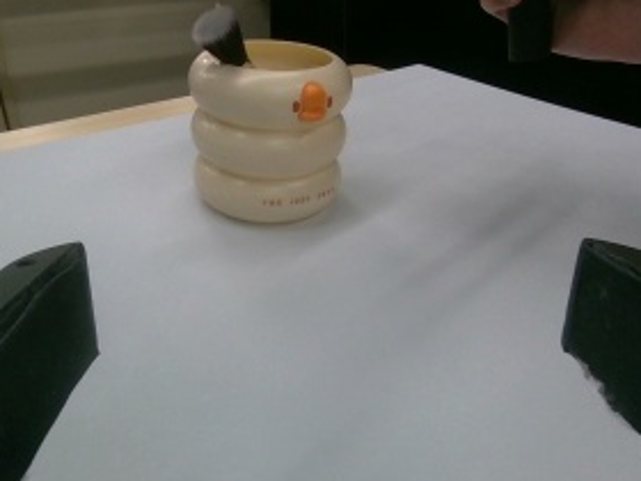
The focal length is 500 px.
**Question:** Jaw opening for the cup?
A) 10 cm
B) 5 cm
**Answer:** A)

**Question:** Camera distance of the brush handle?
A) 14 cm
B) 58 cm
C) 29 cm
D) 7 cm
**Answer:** C)

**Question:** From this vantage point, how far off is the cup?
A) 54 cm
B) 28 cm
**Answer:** B)

